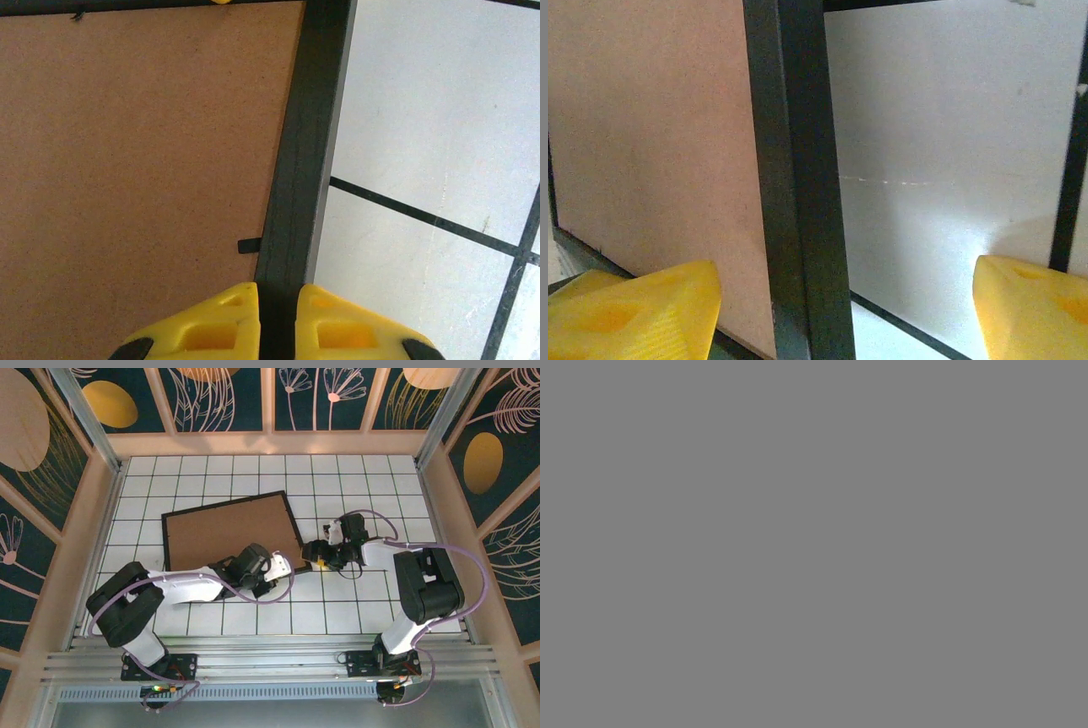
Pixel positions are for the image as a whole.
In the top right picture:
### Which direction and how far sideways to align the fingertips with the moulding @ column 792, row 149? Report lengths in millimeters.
The left-right offset of the moulding @ column 792, row 149 with respect to the end effector is 13 mm left.

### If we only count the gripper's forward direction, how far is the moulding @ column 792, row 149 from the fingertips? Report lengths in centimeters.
Moving straight along its axis, the tool tip reaches the level of the moulding @ column 792, row 149 after 0.8 cm.

